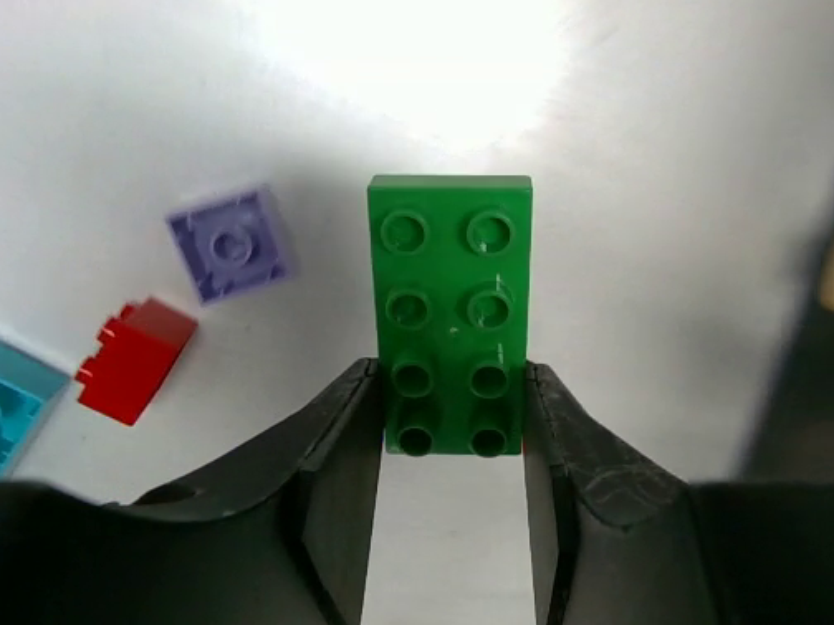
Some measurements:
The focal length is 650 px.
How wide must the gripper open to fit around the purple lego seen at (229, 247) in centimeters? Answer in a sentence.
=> The true width of the purple lego seen at (229, 247) is 3.2 cm.
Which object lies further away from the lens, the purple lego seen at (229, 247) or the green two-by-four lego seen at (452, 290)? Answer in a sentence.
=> Given the purple lego seen at (229, 247) and the green two-by-four lego seen at (452, 290), the farther one from the lens is the purple lego.
